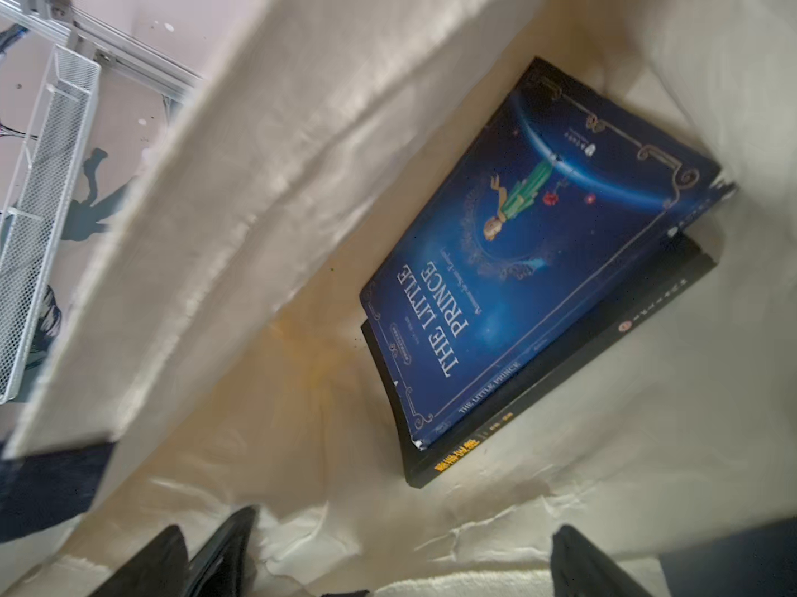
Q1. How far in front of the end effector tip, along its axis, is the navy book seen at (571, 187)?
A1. Approximately 158 millimetres.

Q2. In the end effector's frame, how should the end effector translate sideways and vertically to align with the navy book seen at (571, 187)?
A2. Move 110 millimetres right and 61 millimetres up.

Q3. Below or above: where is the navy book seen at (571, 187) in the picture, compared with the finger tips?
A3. In the picture, the navy book seen at (571, 187) is above the finger tips.

